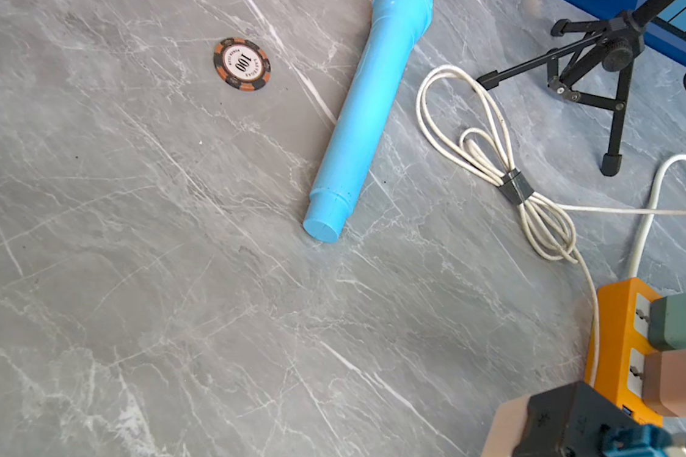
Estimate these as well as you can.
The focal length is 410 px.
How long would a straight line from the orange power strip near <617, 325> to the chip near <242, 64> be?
34.9 cm

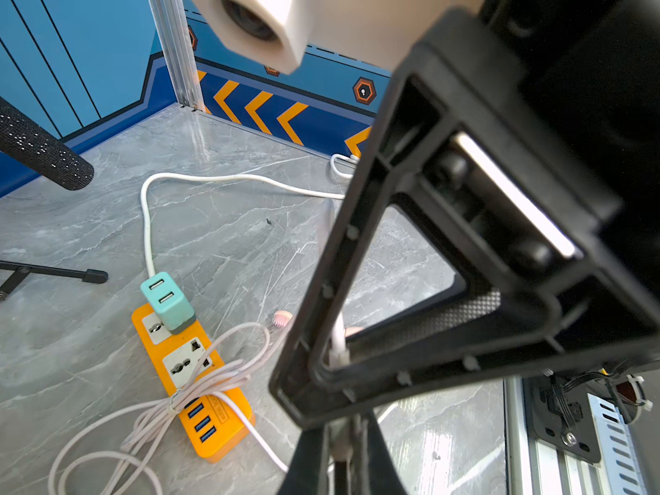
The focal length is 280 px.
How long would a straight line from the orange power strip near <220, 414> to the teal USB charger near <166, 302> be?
10.5 cm

